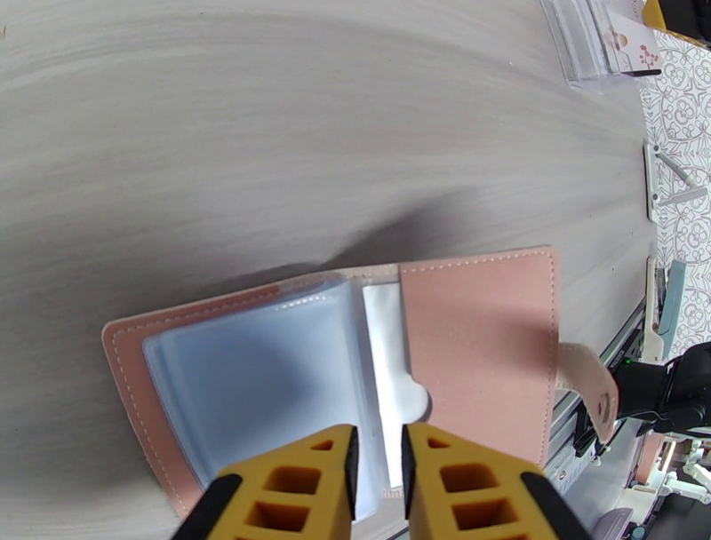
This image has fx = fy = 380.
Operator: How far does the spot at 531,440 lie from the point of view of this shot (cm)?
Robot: Approximately 13.8 cm.
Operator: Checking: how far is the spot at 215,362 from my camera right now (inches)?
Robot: Approximately 3.7 in.
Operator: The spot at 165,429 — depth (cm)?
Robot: Maybe 9.1 cm.
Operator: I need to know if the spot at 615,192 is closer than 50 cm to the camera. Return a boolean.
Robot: True
